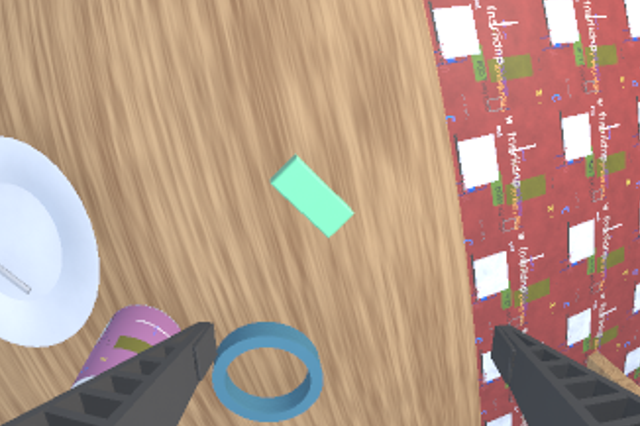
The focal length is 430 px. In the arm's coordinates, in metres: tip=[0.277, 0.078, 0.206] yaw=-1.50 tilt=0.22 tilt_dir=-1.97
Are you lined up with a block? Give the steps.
Block: at (311, 195)
Where the gripper would land: (309, 213)
Gap right in the image ≈ 0.002 m
Gap up in the image ≈ 0.013 m
Image right, in the arm's axes = (cos(yaw), sin(yaw)) = (cos(-1.50), sin(-1.50)) = (0.071, -0.997)
Image up, in the arm's axes = (-sin(yaw), cos(yaw)) = (0.997, 0.071)
Move = gap right × image right + gap up × image up = 0.002 × (0.071, -0.997) + 0.013 × (0.997, 0.071) = (0.013, -0.001) m
New position = tip + move = (0.277, 0.078) + (0.013, -0.001) = (0.290, 0.077) m
Distance to move = √(0.013² + (-0.001)²) = 0.013 m
Lined up (within 0.02 m)? 0.013 < 0.02, so yes
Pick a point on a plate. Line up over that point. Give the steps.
Plate: at (20, 234)
Where the gripper would land: (309, 213)
Gap right in the image ≈ -0.254 m
Gap up in the image ≈ -0.013 m
Image right, in the arm's axes = (cos(yaw), sin(yaw)) = (cos(-1.50), sin(-1.50)) = (0.071, -0.997)
Image up, in the arm's axes = (-sin(yaw), cos(yaw)) = (0.997, 0.071)
Move = gap right × image right + gap up × image up = -0.254 × (0.071, -0.997) + (-0.013) × (0.997, 0.071) = (-0.031, 0.252) m
New position = tip + move = (0.277, 0.078) + (-0.031, 0.252) = (0.246, 0.330) m
Distance to move = √((-0.031)² + 0.252²) = 0.254 m
Already lined up (within 0.02 m)? 0.254 ≥ 0.02, so no
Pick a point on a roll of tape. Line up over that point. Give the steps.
Roll of tape: at (264, 403)
Where the gripper would land: (309, 213)
Gap right in the image ≈ -0.049 m
Gap up in the image ≈ -0.188 m
Image right, in the arm's axes = (cos(yaw), sin(yaw)) = (cos(-1.50), sin(-1.50)) = (0.071, -0.997)
Image up, in the arm's axes = (-sin(yaw), cos(yaw)) = (0.997, 0.071)
Move = gap right × image right + gap up × image up = -0.049 × (0.071, -0.997) + (-0.188) × (0.997, 0.071) = (-0.191, 0.036) m
New position = tip + move = (0.277, 0.078) + (-0.191, 0.036) = (0.086, 0.114) m
Distance to move = √((-0.191)² + 0.036²) = 0.194 m
Already lined up (within 0.02 m)? 0.194 ≥ 0.02, so no
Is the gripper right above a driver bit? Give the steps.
Driver bit: at (8, 275)
Where the gripper would land: (309, 213)
Gap right in the image ≈ -0.274 m
Gap up in the image ≈ -0.049 m
Image right, in the arm's axes = (cos(yaw), sin(yaw)) = (cos(-1.50), sin(-1.50)) = (0.071, -0.997)
Image up, in the arm's axes = (-sin(yaw), cos(yaw)) = (0.997, 0.071)
Move = gap right × image right + gap up × image up = -0.274 × (0.071, -0.997) + (-0.049) × (0.997, 0.071) = (-0.068, 0.270) m
New position = tip + move = (0.277, 0.078) + (-0.068, 0.270) = (0.209, 0.348) m
Distance to move = √((-0.068)² + 0.270²) = 0.278 m
Lined up (within 0.02 m)? 0.278 ≥ 0.02, so no
